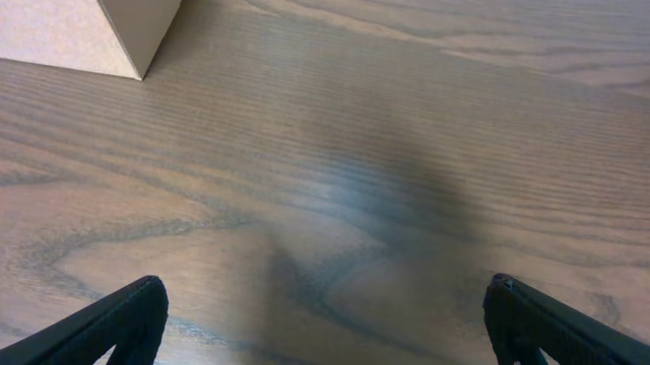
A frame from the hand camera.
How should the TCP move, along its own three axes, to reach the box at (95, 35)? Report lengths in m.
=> 0.143 left, 0.069 up and 0.151 forward
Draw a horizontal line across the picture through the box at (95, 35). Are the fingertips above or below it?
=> Below.
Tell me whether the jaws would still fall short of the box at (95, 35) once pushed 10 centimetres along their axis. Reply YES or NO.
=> YES.
